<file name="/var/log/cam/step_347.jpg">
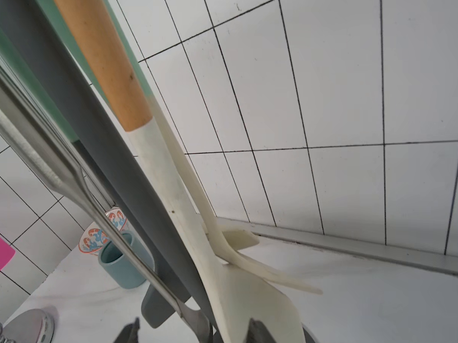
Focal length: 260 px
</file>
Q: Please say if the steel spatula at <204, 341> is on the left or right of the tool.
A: right
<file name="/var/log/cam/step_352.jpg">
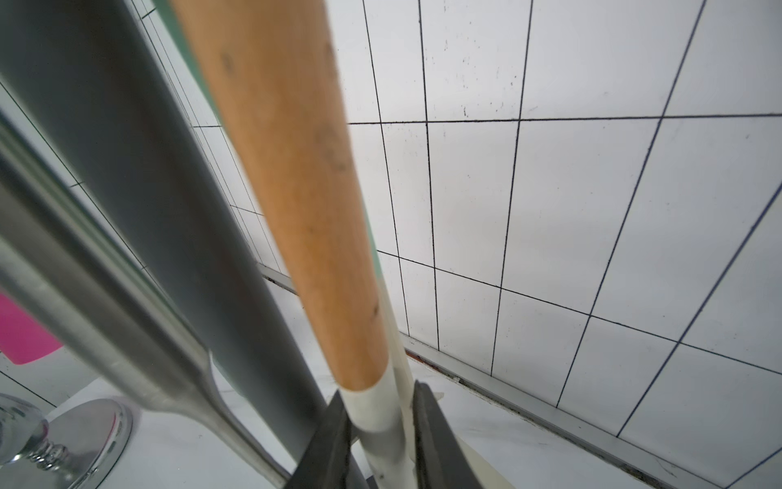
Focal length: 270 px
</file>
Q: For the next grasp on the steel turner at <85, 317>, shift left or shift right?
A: left
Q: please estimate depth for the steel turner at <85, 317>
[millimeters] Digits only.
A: 67
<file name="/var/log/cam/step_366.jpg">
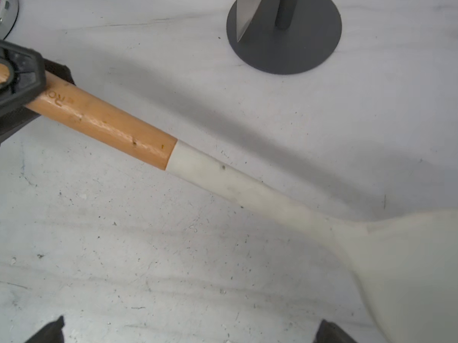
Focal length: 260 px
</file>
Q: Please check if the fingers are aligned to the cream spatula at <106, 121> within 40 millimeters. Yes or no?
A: no
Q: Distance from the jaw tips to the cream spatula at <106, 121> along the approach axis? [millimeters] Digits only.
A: 65
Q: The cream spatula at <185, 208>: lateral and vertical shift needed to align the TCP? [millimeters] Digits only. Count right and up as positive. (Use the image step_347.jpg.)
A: [-4, 18]
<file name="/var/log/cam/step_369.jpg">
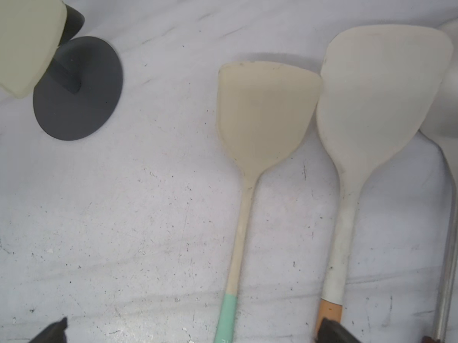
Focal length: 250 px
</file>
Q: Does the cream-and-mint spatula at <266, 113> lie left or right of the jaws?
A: right
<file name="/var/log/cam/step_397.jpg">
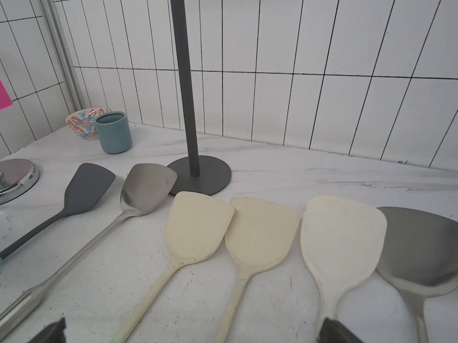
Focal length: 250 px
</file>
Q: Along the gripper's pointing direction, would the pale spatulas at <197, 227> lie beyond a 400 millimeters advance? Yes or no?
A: no
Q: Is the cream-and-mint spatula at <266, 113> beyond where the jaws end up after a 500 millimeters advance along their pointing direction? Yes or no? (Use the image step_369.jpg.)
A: no
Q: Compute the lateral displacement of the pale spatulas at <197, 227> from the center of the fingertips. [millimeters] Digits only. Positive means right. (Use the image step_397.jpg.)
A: 6
